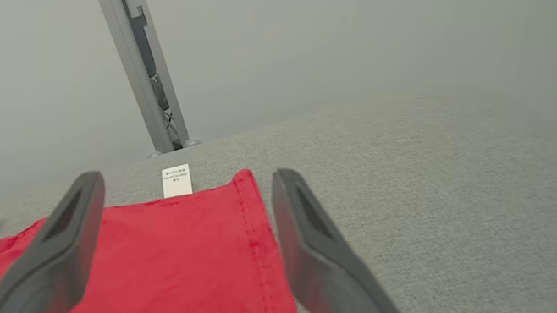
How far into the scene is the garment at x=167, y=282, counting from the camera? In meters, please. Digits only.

0.279

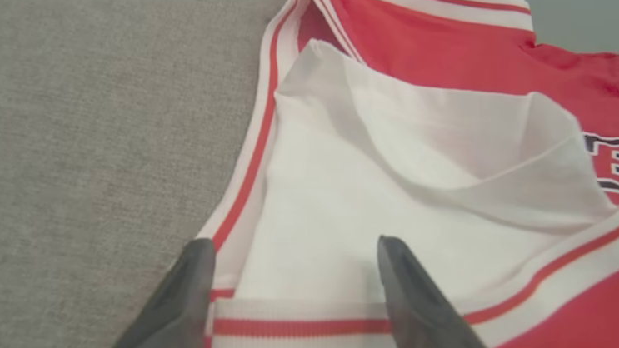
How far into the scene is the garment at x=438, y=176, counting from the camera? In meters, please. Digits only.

0.146

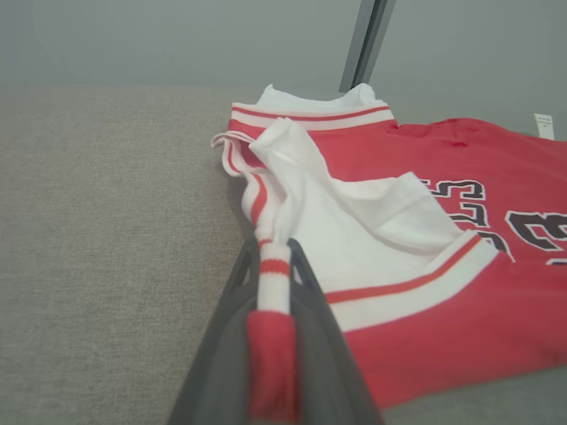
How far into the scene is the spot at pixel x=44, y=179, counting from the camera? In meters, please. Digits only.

0.203

